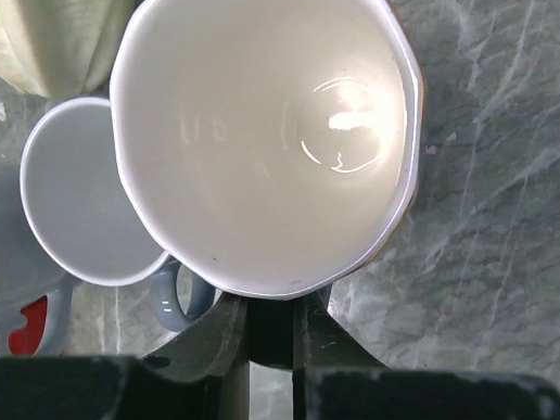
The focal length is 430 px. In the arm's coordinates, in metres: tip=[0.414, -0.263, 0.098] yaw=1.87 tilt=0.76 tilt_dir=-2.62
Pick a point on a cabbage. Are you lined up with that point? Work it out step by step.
Cabbage: at (46, 30)
Spot straight below the gripper: (318, 246)
Error right in the image: about -0.104 m
Error up in the image: about 0.095 m
Image right, in the arm's axes = (cos(yaw), sin(yaw)) = (cos(1.87), sin(1.87)) = (-0.295, 0.956)
Image up, in the arm's axes = (-sin(yaw), cos(yaw)) = (-0.956, -0.295)
Move = error right * image right + error up * image up = -0.104 * (-0.295, 0.956) + 0.095 * (-0.956, -0.295) = (-0.060, -0.127) m
Target = tip + move = (0.414, -0.263) + (-0.060, -0.127) = (0.354, -0.390) m
Distance to move = sqrt((-0.060)^2 + (-0.127)^2) = 0.140 m
Lined up (within 0.02 m)? 0.140 >= 0.02, so no
